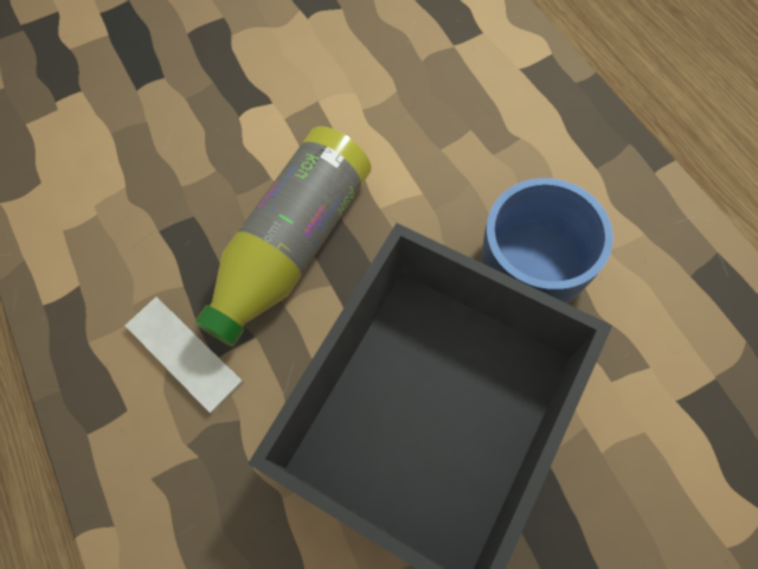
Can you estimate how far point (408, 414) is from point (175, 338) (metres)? 0.170 m
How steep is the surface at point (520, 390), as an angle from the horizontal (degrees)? 0 degrees
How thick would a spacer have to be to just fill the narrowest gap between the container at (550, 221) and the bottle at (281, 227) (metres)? 0.097 m
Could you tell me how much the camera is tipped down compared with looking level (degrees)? 68 degrees
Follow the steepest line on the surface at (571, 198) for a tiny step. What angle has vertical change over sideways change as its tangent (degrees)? 89 degrees
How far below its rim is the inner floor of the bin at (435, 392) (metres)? 0.060 m
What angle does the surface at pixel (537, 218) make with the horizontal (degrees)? 82 degrees
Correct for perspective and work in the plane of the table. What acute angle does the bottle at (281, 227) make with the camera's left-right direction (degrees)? 60 degrees
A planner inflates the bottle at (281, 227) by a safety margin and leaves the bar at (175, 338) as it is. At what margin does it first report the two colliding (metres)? 0.010 m
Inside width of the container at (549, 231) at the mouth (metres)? 0.070 m
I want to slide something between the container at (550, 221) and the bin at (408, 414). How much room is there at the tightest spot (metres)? 0.006 m
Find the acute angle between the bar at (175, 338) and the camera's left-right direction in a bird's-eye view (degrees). 42 degrees
